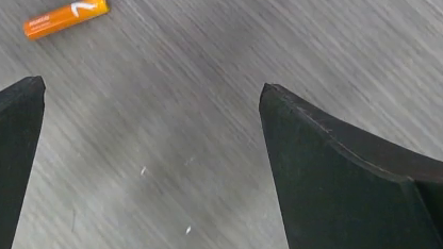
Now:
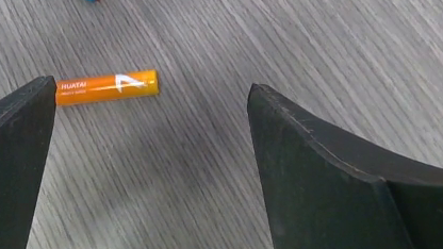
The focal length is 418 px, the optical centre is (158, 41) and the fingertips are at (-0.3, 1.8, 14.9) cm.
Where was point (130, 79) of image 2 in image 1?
[83, 4]
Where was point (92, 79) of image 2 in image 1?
[52, 11]
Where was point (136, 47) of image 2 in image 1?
out of view
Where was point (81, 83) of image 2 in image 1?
[45, 17]
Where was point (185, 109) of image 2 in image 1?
[136, 19]
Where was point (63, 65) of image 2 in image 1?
[27, 6]
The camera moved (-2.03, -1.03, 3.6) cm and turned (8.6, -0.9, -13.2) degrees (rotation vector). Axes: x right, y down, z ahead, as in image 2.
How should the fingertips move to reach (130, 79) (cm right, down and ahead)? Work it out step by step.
In image 1: (83, 4)
Lens distortion: small
With the camera's turn undone = (83, 4) rotated by (-8.6, 0.9, 13.2) degrees = (93, 51)
Shift in x = 93 − 130 = -37 px
Pixels from centre = 93 − 158 = -65 px
Depth = (focal length × move right − pixels from centre × move ahead) / shift = (418 × (-2.03) − (-65) × 3.6) / (-37) = (-848.54 − (-234)) / (-37) = -614.54 / (-37) = 16.6 cm
Right of the camera = (x − centre x) × depth / focal length = (130 − 158) × 16.6 / 418 = -1.1 cm
Down from the camera = (y − centre y) × depth / focal length = (79 − 41) × 16.6 / 418 = 1.5 cm
From the fingertips = (right, down, depth) − fingertips = (-1.1, 1.5, 16.6) − (-0.3, 1.8, 14.9) = (-0.8, -0.3, 1.7) cm
Between the fingers? maybe
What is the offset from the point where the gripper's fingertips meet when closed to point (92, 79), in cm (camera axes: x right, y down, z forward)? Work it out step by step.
In image 1: (52, 11)
Lens distortion: small
With the camera's turn undone = (52, 11) rotated by (-8.6, 0.9, 13.2) degrees = (62, 51)
Shift in x = 62 − 92 = -30 px
Pixels from centre = 62 − 158 = -96 px
Depth = (focal length × move right − pixels from centre × move ahead) / shift = (418 × (-2.03) − (-96) × 3.6) / (-30) = (-848.54 − (-345.6)) / (-30) = -502.94 / (-30) = 16.8 cm
Right of the camera = (x − centre x) × depth / focal length = (92 − 158) × 16.8 / 418 = -2.7 cm
Down from the camera = (y − centre y) × depth / focal length = (79 − 41) × 16.8 / 418 = 1.5 cm
From the fingertips = (right, down, depth) − fingertips = (-2.7, 1.5, 16.8) − (-0.3, 1.8, 14.9) = (-2.4, -0.3, 1.9) cm
Between the fingers? maybe
